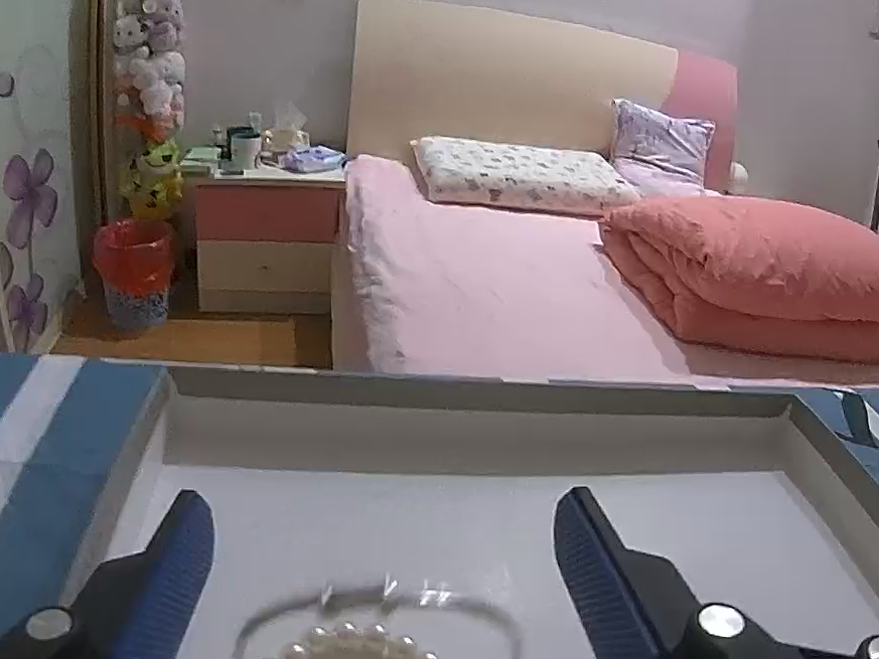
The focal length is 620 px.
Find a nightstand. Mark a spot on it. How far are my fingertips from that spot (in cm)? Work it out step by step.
Where the fingertips would meet: pixel (385, 509), depth ≈ 13.1 cm
Nightstand: pixel (267, 224), depth ≈ 180.5 cm
Ahead = object depth - fingertip depth = 180.5 - 13.1 = 167.4 cm
Right of the fingertips ≈ -35.8 cm
Down from the fingertips ≈ -40.3 cm
Total distance = sqrt(ahead^2 + right^2 + down^2) = sqrt(167.4^2 + (-35.8)^2 + (-40.3)^2) = 175.9 cm
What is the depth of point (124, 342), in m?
1.746
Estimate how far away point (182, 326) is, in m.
1.853
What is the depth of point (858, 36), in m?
1.916
